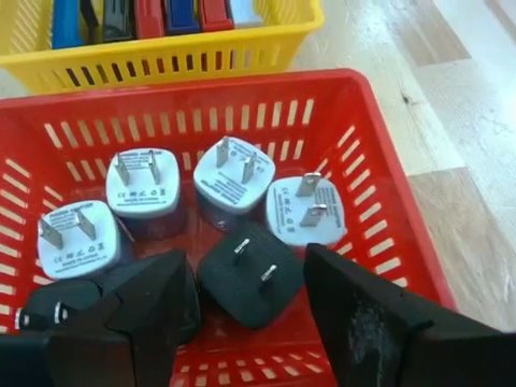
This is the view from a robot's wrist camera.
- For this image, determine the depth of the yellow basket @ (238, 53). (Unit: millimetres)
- Around 161 mm.
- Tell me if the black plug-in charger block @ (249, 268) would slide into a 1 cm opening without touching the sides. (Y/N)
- N.
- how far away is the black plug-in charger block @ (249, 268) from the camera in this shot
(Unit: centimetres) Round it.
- Around 12 cm.
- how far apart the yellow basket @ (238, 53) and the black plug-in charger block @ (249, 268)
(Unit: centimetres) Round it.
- Around 10 cm.
